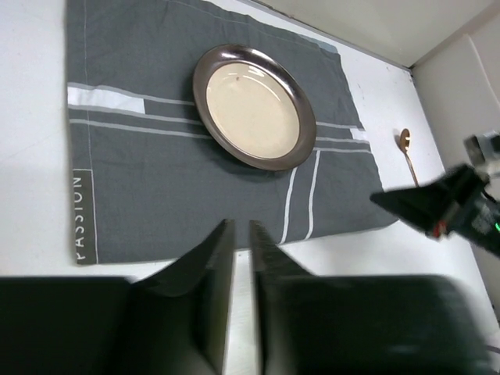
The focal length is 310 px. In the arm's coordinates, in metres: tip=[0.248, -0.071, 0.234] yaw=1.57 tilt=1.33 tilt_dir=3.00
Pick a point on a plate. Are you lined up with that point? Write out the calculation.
Plate: pixel (254, 108)
Going straight down, the gripper lands at: (143, 278)
Gap right in the picture ≈ 0.136 m
Gap up in the picture ≈ 0.272 m
Picture right, in the arm's axes = (cos(yaw), sin(yaw)) = (cos(1.57), sin(1.57)) = (0.001, 1.000)
Picture up, in the arm's axes = (-sin(yaw), cos(yaw)) = (-1.000, 0.001)
Move = gap right × picture right + gap up × picture up = 0.136 × (0.001, 1.000) + 0.272 × (-1.000, 0.001) = (-0.272, 0.136) m
Target = tip + move = (0.248, -0.071) + (-0.272, 0.136) = (-0.024, 0.065) m
Length of the move = √((-0.272)² + 0.136²) = 0.304 m
Lined up (within 0.02 m)? 0.304 ≥ 0.02, so no
